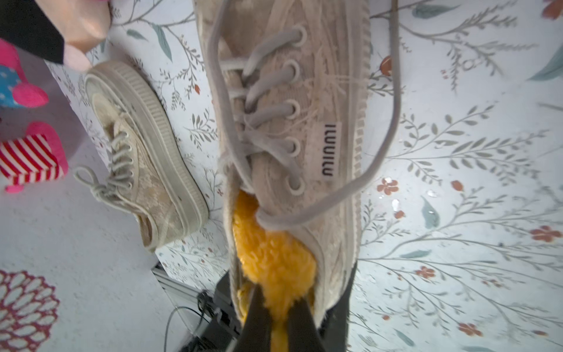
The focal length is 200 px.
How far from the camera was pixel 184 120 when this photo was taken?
0.269 m

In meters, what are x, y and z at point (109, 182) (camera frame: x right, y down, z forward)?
(-0.215, 0.012, 0.249)

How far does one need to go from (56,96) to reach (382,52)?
0.611 meters

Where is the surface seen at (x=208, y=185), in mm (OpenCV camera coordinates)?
(-108, 18, 304)

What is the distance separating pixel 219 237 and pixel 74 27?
12.18 inches

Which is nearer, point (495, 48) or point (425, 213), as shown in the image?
point (495, 48)

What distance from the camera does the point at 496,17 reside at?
0.371ft

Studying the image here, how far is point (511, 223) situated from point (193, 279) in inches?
22.14

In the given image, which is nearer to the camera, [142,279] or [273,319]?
[273,319]

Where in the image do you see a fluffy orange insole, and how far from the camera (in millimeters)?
(274, 258), 69 millimeters

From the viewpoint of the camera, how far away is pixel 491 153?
0.139 meters

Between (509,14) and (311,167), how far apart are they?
0.142 meters

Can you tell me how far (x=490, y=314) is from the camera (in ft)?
0.611

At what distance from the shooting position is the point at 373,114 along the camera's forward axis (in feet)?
0.532

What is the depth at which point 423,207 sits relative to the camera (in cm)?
17.4

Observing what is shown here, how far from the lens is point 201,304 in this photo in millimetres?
494

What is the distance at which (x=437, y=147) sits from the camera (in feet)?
0.496

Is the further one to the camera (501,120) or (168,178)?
(168,178)
